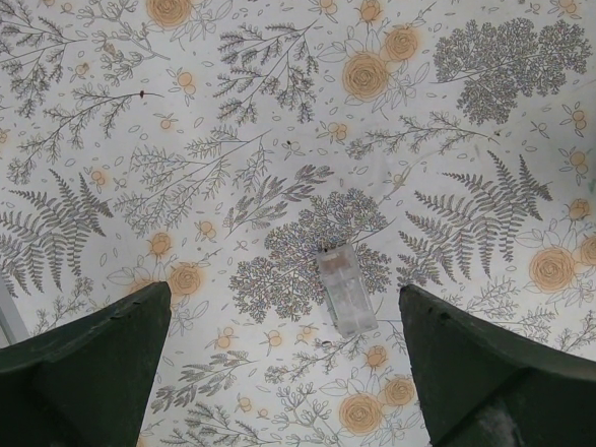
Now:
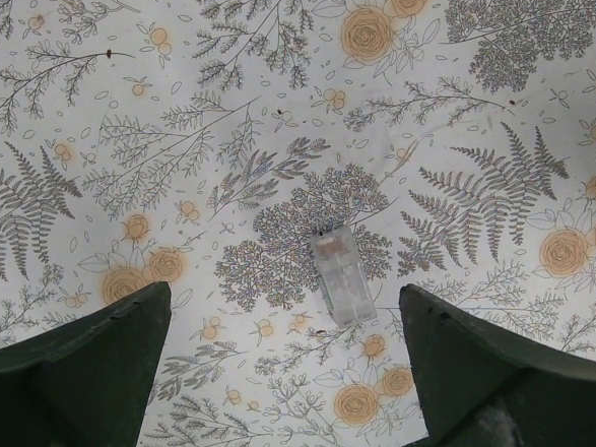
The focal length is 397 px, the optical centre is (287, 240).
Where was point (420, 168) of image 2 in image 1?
[415, 191]
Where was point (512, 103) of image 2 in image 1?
[496, 134]
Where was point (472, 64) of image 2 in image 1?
[459, 100]
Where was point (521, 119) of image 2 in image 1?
[505, 148]
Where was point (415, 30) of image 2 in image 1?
[408, 72]
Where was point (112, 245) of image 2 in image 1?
[137, 260]
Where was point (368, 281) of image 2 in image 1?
[369, 295]
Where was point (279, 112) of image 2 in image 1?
[288, 142]
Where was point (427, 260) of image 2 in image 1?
[424, 276]
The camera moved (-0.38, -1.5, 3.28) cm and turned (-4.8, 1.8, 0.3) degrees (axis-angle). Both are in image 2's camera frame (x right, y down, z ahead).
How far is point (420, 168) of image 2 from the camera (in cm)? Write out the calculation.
Same point in image 1: (415, 191)
Lens distortion: small
With the camera's turn undone = (415, 191) rotated by (4.8, -1.8, -0.3) degrees = (403, 157)
Parallax in x = 403 - 420 = -17 px
Pixels from centre = 403 - 287 = 116 px
Depth = (focal length * move right - pixels from centre * move ahead) / parallax = (397 * (-0.38) - 116 * 3.28) / (-17) = (-150.86 - 380.48) / (-17) = -531.34 / (-17) = 31.3 cm
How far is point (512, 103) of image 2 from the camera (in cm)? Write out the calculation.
Same point in image 1: (496, 134)
Lens distortion: small
With the camera's turn undone = (496, 134) rotated by (4.8, -1.8, -0.3) degrees = (485, 98)
Parallax in x = 485 - 512 = -27 px
Pixels from centre = 485 - 287 = 198 px
Depth = (focal length * move right - pixels from centre * move ahead) / parallax = (397 * (-0.38) - 198 * 3.28) / (-27) = (-150.86 - 649.44) / (-27) = -800.3 / (-27) = 29.6 cm
